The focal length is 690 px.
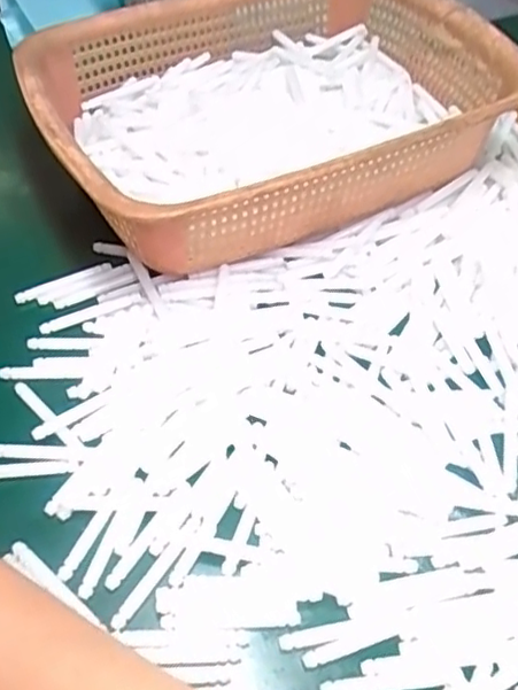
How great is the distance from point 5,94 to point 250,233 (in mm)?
416

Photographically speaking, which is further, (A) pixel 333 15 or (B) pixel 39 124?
(A) pixel 333 15

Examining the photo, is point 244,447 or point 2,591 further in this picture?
point 244,447

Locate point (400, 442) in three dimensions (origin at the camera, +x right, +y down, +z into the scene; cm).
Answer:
(7.2, 5.0, 35.3)

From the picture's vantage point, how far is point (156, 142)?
43.4cm

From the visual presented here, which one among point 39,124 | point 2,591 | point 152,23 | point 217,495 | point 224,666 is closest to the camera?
point 2,591

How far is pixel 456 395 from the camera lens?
14.66 inches

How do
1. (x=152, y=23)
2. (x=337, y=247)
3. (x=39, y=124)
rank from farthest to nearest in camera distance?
(x=152, y=23) > (x=337, y=247) > (x=39, y=124)

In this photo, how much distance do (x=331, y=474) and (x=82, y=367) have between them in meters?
0.144

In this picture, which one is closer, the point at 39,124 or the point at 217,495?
the point at 217,495

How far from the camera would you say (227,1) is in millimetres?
480

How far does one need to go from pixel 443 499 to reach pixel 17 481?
0.674 feet

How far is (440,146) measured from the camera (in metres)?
0.409

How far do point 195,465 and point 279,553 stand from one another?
0.059 meters

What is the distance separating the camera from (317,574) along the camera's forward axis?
12.21 inches

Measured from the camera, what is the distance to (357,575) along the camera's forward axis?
31.2cm

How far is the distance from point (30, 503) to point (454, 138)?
31.0 centimetres

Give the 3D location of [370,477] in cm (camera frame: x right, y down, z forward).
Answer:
(5.5, 6.5, 34.1)

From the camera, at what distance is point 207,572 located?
0.308 metres

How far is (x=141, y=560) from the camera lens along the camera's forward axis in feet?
1.020

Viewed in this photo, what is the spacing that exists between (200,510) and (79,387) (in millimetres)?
93

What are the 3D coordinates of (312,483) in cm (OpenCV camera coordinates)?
(2.6, 6.7, 33.7)

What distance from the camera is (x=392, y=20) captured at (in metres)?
0.502
